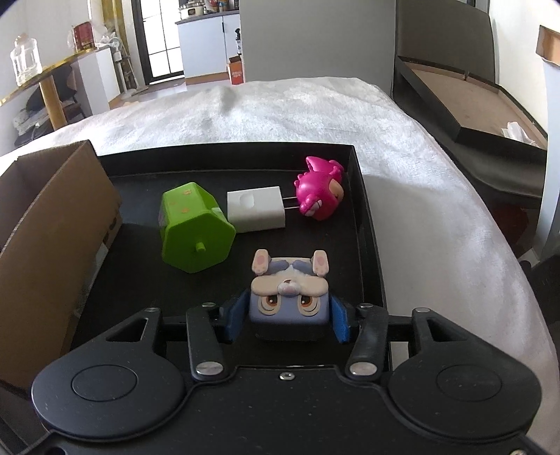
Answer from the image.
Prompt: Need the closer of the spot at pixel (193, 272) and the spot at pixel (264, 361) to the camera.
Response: The spot at pixel (264, 361).

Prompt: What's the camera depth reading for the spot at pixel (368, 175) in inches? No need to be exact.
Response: 10 in.

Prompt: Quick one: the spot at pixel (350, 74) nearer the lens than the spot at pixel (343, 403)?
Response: No.

